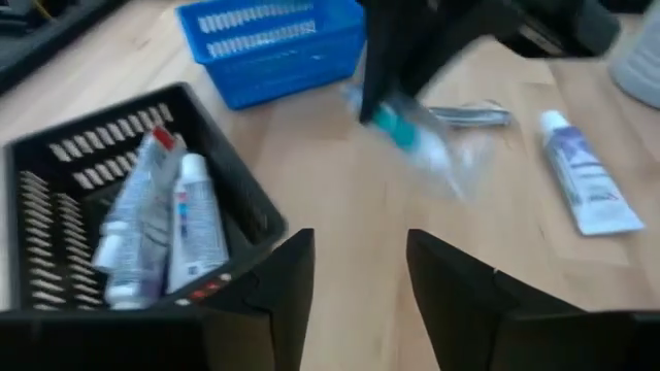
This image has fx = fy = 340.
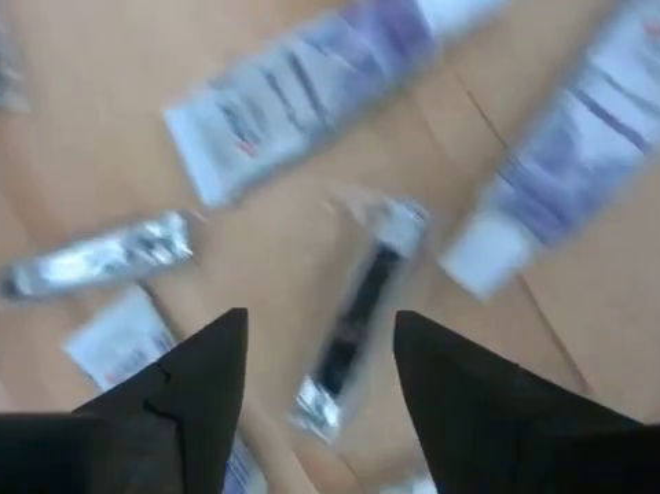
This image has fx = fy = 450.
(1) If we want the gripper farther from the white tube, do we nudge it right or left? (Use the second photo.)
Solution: left
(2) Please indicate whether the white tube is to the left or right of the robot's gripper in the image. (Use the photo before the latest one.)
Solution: right
